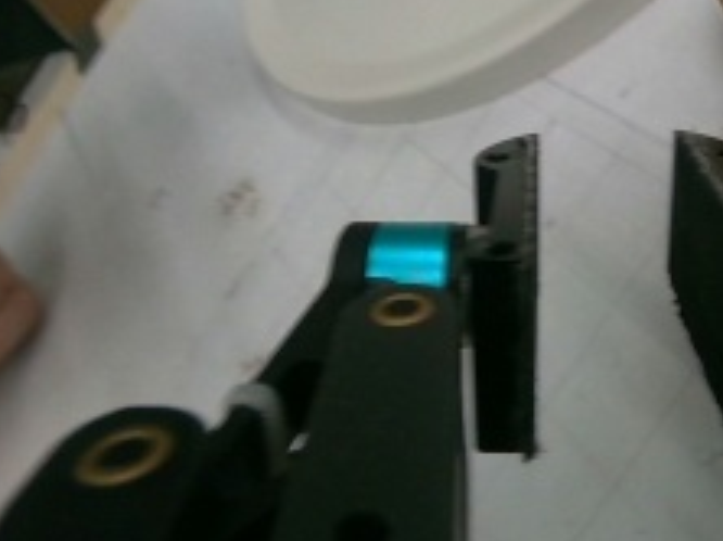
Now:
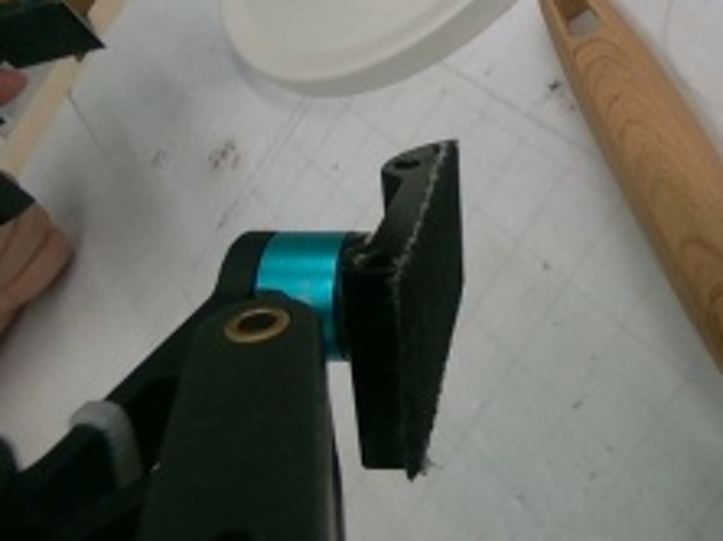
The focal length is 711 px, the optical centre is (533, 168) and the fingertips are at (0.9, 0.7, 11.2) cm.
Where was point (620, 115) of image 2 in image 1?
out of view
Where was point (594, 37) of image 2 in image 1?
out of view
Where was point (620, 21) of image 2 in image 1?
out of view
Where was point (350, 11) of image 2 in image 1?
[412, 9]
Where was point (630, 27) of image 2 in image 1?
out of view
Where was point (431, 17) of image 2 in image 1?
[536, 13]
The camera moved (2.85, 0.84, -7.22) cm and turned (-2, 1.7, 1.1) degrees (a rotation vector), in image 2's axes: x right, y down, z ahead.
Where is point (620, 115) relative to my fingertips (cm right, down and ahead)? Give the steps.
Same point in image 1: out of view, so can't triangulate
Estimated depth ≈ 17.5 cm
Right of the camera = (x - centre x) × depth / focal length = (620 - 533) × 17.5 / 711 = 2.1 cm
Down from the camera = (y - centre y) × depth / focal length = (115 - 168) × 17.5 / 711 = -1.3 cm
From the fingertips = (right, down, depth) - fingertips = (2.1, -1.3, 17.5) - (0.9, 0.7, 11.2) = (1.2, -2.0, 6.3) cm
Between the fingers? no
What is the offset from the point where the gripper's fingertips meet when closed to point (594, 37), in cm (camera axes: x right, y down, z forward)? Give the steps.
Same point in image 1: out of view, so can't triangulate
Estimated depth ≈ 19.0 cm
Right of the camera = (x - centre x) × depth / focal length = (594 - 533) × 19.0 / 711 = 1.6 cm
Down from the camera = (y - centre y) × depth / focal length = (37 - 168) × 19.0 / 711 = -3.5 cm
From the fingertips = (right, down, depth) - fingertips = (1.6, -3.5, 19.0) - (0.9, 0.7, 11.2) = (0.7, -4.2, 7.8) cm
Between the fingers? no
